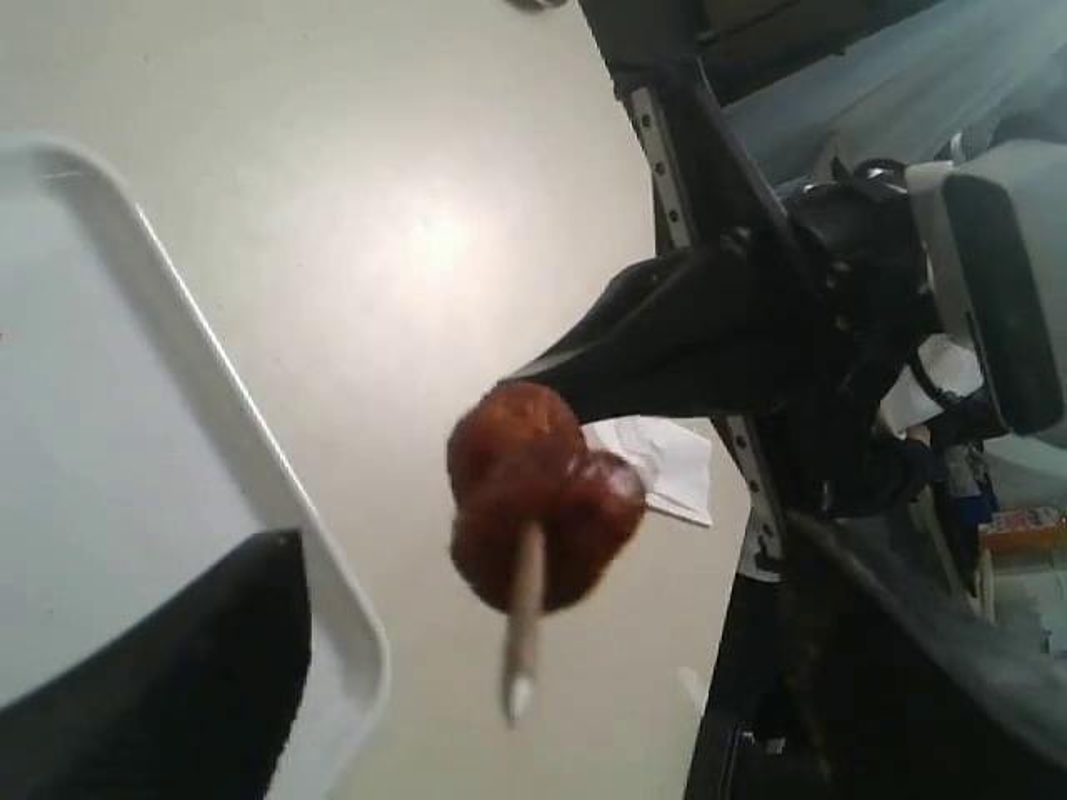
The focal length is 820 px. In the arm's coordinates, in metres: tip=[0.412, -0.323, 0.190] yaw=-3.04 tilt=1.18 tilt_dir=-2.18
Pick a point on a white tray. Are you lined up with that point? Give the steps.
White tray: pixel (142, 465)
Where the gripper would land if lowered straight down: left of the picture
Gap right in the picture ≈ 0.061 m
Gap up in the picture ≈ 0.066 m
Picture right, in the arm's axes = (cos(yaw), sin(yaw)) = (cos(-3.04), sin(-3.04)) = (-0.995, -0.101)
Picture up, in the arm's axes = (-sin(yaw), cos(yaw)) = (0.101, -0.995)
Move = gap right * picture right + gap up * picture up = 0.061 * (-0.995, -0.101) + 0.066 * (0.101, -0.995) = (-0.054, -0.072) m
New position = tip + move = (0.412, -0.323) + (-0.054, -0.072) = (0.358, -0.395) m
Length of the move = sqrt((-0.054)^2 + (-0.072)^2) = 0.090 m
Lined up (within 0.02 m)? 0.090 >= 0.02, so no
